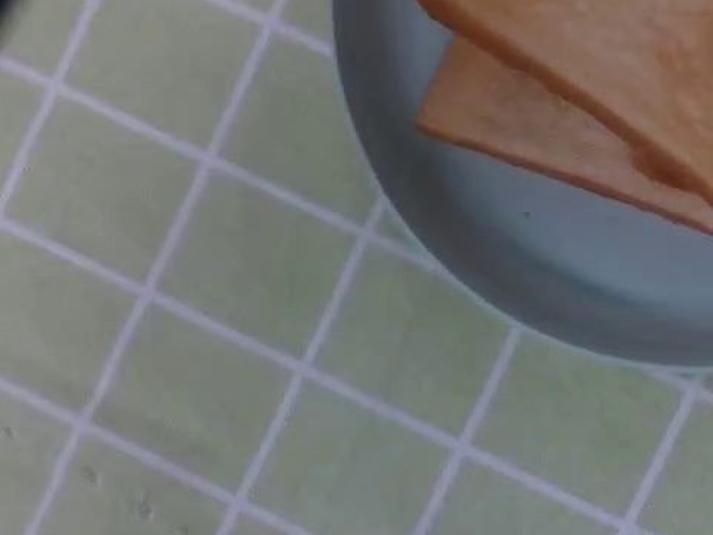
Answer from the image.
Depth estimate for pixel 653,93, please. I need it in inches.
11.9 inches.
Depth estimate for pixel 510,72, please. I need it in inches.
13.4 inches.
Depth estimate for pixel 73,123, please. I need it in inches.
15.6 inches.
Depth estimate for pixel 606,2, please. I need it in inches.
12.1 inches.
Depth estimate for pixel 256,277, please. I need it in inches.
14.8 inches.
